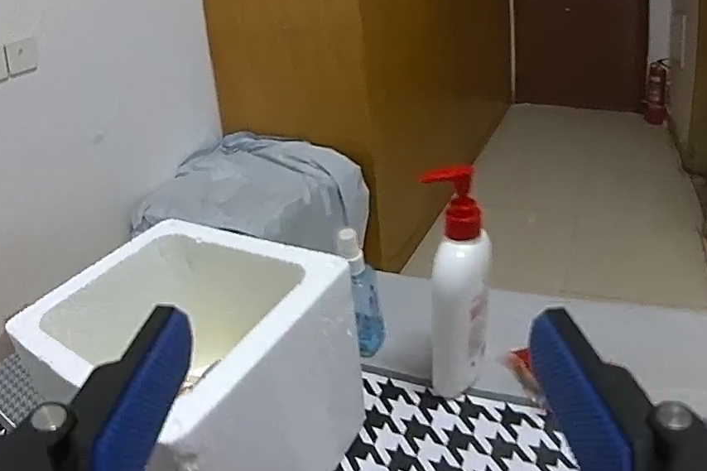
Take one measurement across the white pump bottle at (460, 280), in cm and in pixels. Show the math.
Physical span: about 4.4 cm
Edges: (430, 283), (488, 279)
Span in pixels = sqrt((488 - 430)^2 + (283 - 279)^2) = 58 px
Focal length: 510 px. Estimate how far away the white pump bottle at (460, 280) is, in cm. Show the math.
Distance = focal length * physical span / span in pixels = 510 * 4.4 / 58 = 38.7 cm
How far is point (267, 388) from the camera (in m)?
0.254
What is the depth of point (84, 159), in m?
1.259
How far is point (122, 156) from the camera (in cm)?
138.8
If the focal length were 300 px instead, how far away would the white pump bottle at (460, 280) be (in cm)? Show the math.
Distance = focal length * physical span / span in pixels = 300 * 4.4 / 58 = 22.8 cm
